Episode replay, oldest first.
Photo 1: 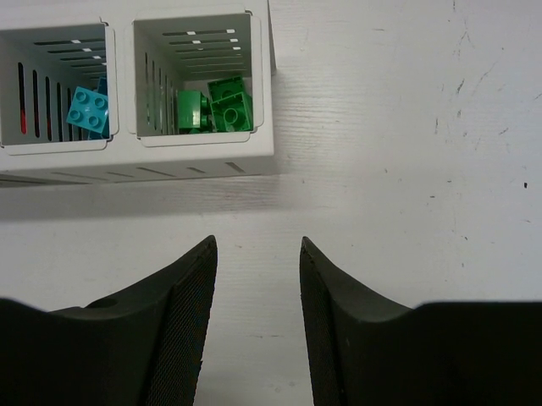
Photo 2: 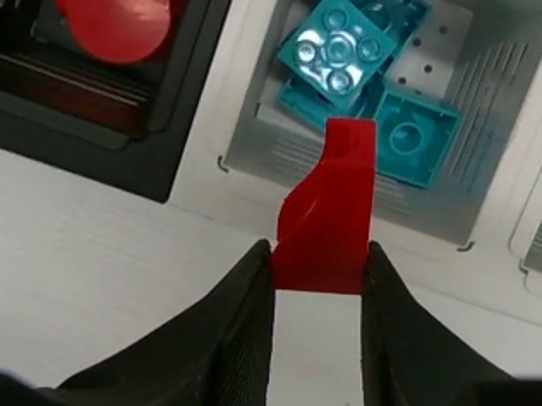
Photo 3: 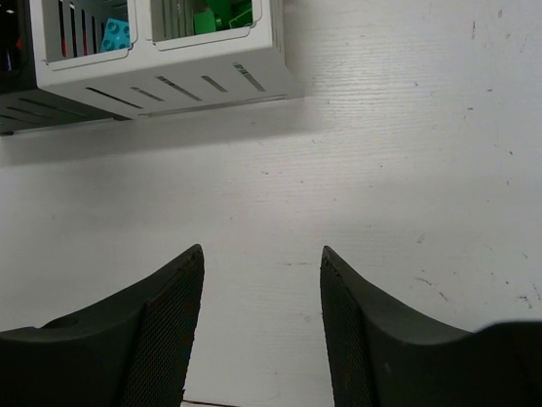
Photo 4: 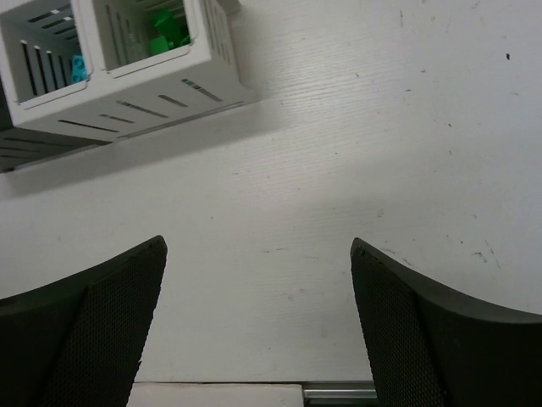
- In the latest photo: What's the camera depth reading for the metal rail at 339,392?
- 37.1 cm
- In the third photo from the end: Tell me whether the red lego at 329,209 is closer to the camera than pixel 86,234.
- yes
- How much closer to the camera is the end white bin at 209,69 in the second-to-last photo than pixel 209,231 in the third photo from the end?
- 4.9 cm
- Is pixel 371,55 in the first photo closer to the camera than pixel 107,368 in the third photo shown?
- no
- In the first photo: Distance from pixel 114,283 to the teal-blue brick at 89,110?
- 17.6 cm
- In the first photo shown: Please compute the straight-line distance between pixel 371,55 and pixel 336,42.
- 3.7 cm
